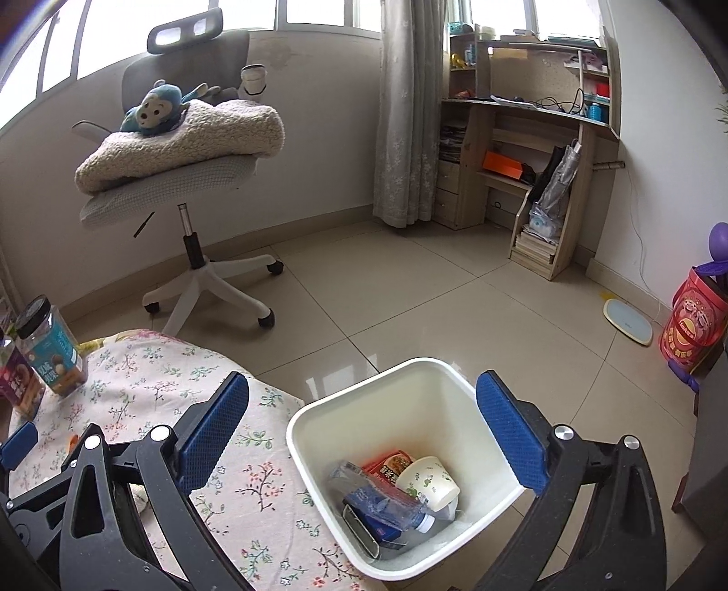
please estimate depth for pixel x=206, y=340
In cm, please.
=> around 75.7 centimeters
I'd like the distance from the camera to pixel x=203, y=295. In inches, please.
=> around 37.3 inches
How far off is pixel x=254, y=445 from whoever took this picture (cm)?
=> around 25.8 centimeters
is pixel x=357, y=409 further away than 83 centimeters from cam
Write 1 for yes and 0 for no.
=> 0
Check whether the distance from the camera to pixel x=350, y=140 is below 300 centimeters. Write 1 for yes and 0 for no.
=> 1
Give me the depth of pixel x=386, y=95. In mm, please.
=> around 1020 millimeters
